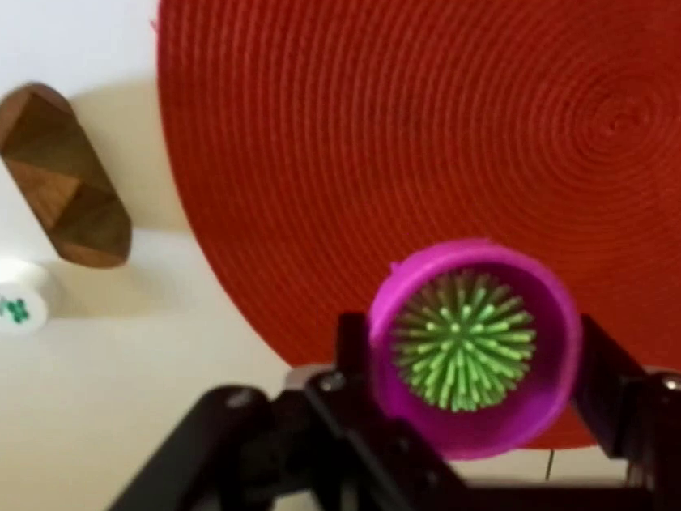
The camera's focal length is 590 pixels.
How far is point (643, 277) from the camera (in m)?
0.28
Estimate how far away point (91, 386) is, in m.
0.30
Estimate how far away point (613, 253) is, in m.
0.28
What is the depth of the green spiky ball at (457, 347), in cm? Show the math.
Actual span ≈ 3.7 cm
Opposite edges: (415, 393), (511, 290)
Apparent span = √((511 − 415)² + (393 − 290)²) = 141 px
Depth = focal length × actual span / apparent span = 590 × 3.7 / 141 = 15.5 cm
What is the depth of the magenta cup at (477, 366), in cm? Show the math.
Actual span ≈ 5.7 cm
Opposite edges: (470, 240), (482, 457)
Apparent span = √((482 − 470)² + (457 − 240)²) = 217 px
Depth = focal length × actual span / apparent span = 590 × 5.7 / 217 = 15.5 cm
